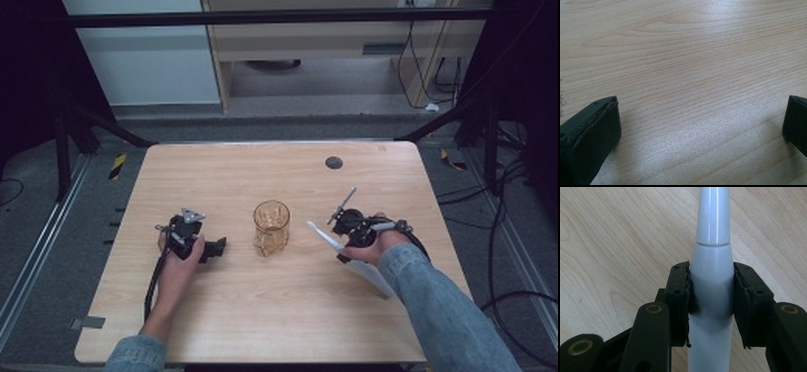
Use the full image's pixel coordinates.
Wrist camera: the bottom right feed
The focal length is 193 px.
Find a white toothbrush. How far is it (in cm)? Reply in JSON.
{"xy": [713, 239], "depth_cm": 8.1}
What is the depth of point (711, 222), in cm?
8.0
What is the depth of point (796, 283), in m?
0.146
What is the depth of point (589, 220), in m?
0.145
